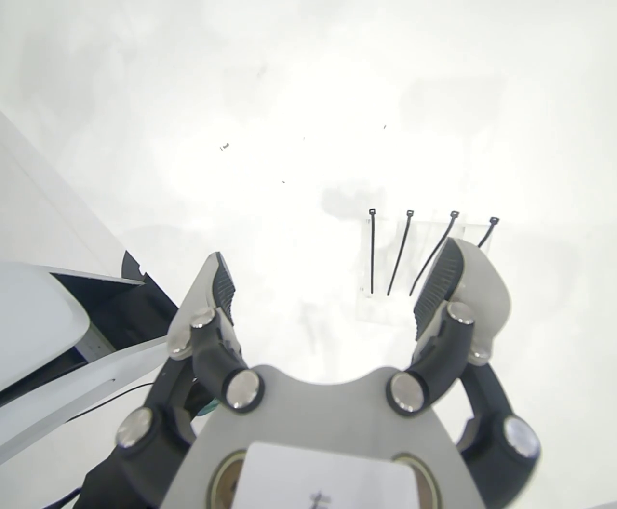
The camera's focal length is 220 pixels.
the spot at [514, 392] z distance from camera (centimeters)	21
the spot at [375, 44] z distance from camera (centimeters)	19
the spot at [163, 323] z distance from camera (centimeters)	58
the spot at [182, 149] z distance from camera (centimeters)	25
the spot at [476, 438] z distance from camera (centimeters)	6
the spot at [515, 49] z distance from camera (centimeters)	17
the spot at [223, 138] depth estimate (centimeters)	23
